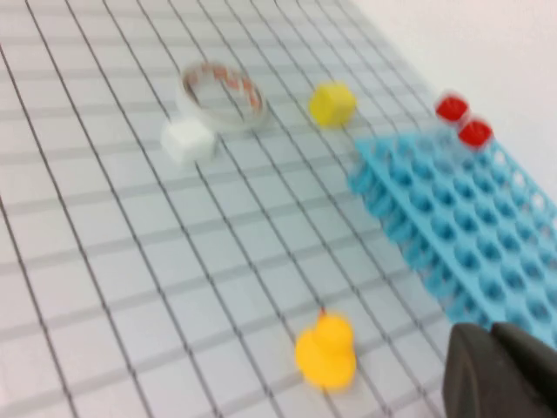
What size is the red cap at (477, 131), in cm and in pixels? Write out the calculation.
Actual span ≈ 2.9 cm
Edges: (465, 143), (486, 123)
Span in pixels = sqrt((486 - 465)^2 + (143 - 123)^2) = 29 px
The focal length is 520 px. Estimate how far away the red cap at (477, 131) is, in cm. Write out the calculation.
Distance = focal length * actual span / span in pixels = 520 * 2.9 / 29 = 52.0 cm
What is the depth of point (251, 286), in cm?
41.9
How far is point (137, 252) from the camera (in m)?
0.400
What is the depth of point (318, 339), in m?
0.371
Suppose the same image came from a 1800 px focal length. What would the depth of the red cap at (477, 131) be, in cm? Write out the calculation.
Distance = focal length * actual span / span in pixels = 1800 * 2.9 / 29 = 180.0 cm
